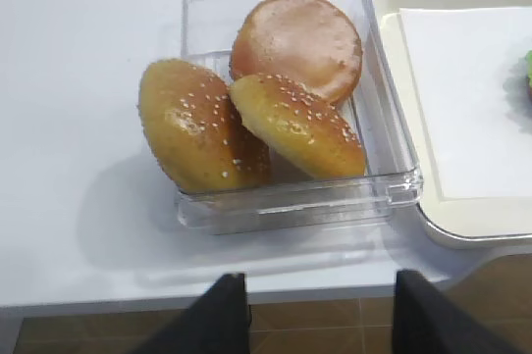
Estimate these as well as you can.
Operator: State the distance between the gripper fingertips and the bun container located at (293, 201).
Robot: From the fingertips, the distance to the bun container located at (293, 201) comes to 5.3 in.
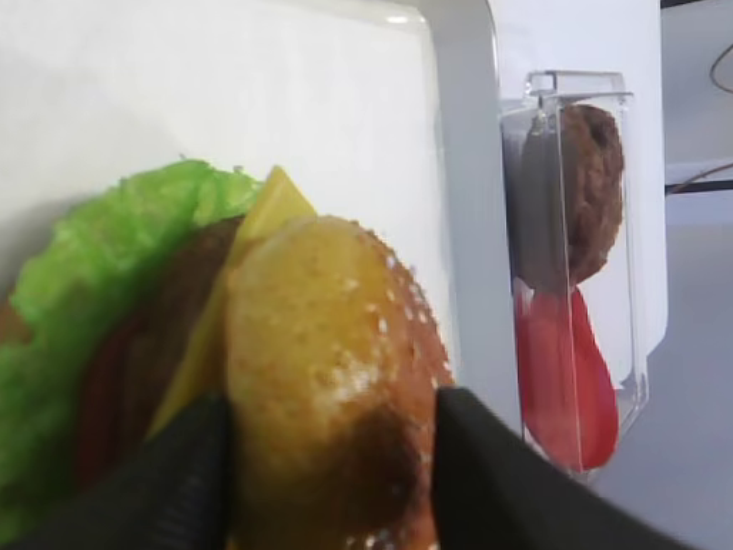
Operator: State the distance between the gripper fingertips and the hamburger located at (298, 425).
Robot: From the fingertips, the distance to the hamburger located at (298, 425) comes to 0.9 in.
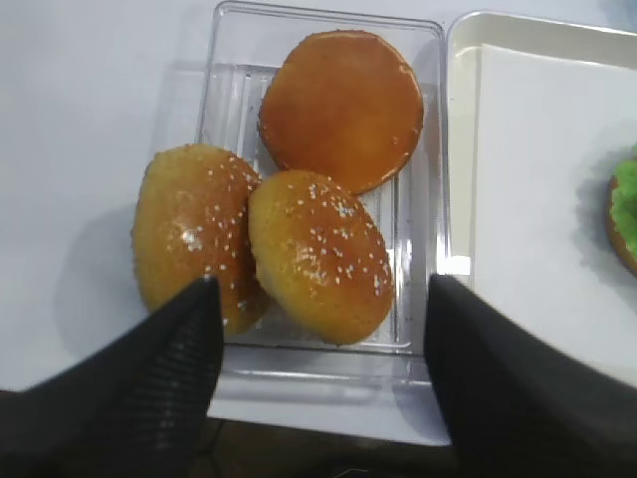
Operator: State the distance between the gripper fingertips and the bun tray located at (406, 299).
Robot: From the fingertips, the distance to the bun tray located at (406, 299) comes to 6.5 in.
